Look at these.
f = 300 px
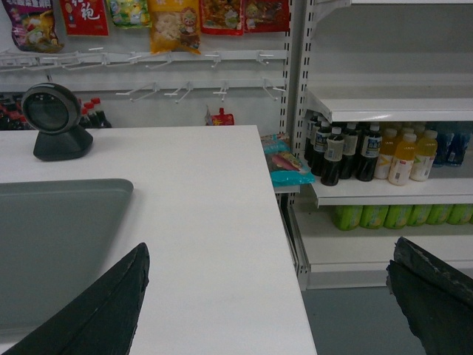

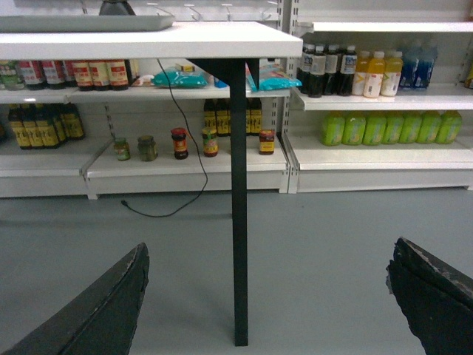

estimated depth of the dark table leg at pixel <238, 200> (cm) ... 68.4
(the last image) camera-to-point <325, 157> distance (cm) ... 138.9
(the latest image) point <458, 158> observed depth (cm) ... 137.7
